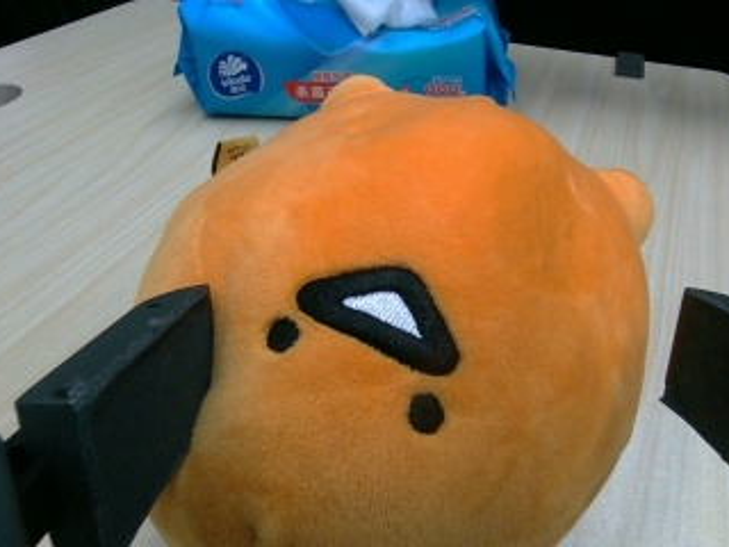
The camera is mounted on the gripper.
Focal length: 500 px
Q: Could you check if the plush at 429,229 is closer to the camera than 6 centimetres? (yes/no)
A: no
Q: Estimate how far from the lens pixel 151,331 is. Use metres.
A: It's about 0.072 metres away.
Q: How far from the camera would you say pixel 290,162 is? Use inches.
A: 3.6 inches, roughly.
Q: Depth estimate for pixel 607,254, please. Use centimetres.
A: Somewhere near 8.9 centimetres.
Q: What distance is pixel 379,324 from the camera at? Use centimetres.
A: I'd estimate 7.9 centimetres.
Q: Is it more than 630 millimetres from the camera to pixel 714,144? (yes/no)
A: no
